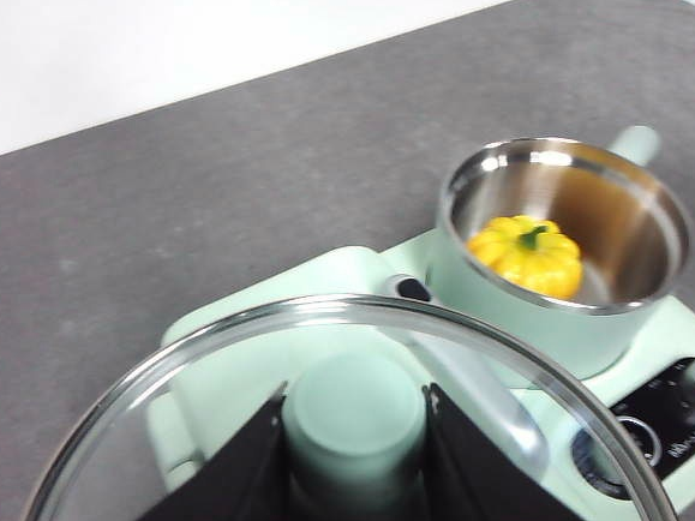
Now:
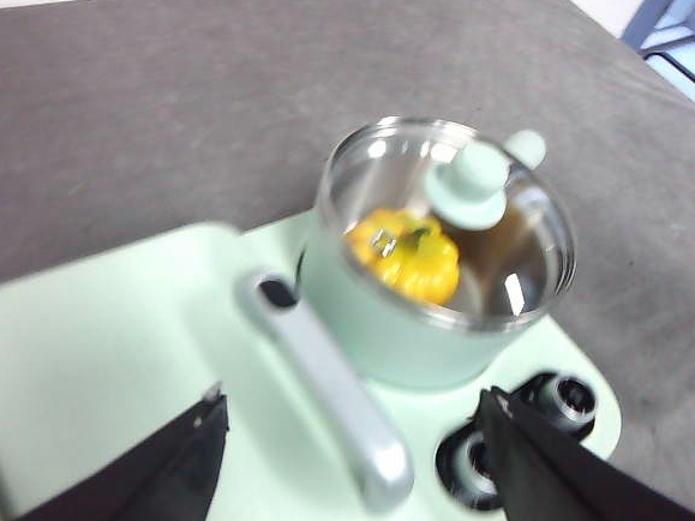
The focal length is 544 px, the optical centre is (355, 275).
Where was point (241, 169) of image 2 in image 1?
[371, 204]
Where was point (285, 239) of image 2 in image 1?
[414, 255]
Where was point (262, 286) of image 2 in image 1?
[398, 288]
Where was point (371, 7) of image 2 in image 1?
[477, 45]
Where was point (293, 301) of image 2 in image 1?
[425, 299]
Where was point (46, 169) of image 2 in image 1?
[218, 222]
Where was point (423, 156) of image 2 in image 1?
[533, 166]
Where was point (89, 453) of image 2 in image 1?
hidden
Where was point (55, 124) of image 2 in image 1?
[222, 186]
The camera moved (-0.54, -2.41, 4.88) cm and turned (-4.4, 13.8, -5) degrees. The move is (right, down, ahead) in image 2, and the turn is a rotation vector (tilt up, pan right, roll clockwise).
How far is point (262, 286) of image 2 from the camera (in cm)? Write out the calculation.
Match in image 1: (398, 288)
Lens distortion: small
Without the rotation = (398, 288) rotated by (4.4, -13.8, 5) degrees = (267, 244)
Shift in y = 244 - 286 = -42 px
Pixels from centre = 244 - 275 = -31 px
Depth = (focal length · move down - pixels from centre · move ahead) / shift = (544 · (-2.41) - (-31) · 4.88) / (-42) = (-1311.04 - (-151.28)) / (-42) = -1159.76 / (-42) = 27.6 cm
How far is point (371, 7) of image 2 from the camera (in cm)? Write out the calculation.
Match in image 1: (477, 45)
Lens distortion: small
Without the rotation = (477, 45) rotated by (4.4, -13.8, 5) degrees = (367, 8)
Shift in x = 367 - 371 = -4 px, too small to triangulate
Depth by eye ≈ 71.6 cm
